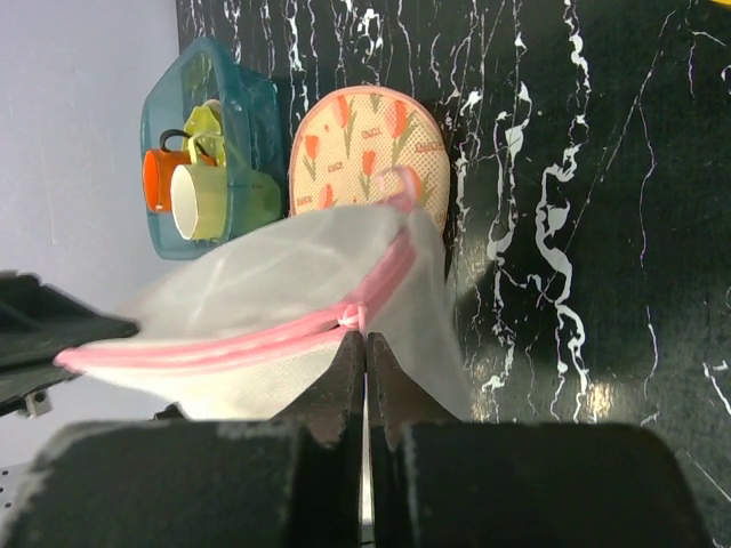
### Need the closer of point (x=454, y=112) and point (x=438, y=441) to the camera.
Point (x=438, y=441) is closer to the camera.

### Quick one: depth of point (x=62, y=179)? I need it in centimetres. Roughly is fine.
Close to 75 centimeters.

### What's the depth to point (x=88, y=89)? I need it in centimetres. Roughly is fine.
Close to 76 centimeters.

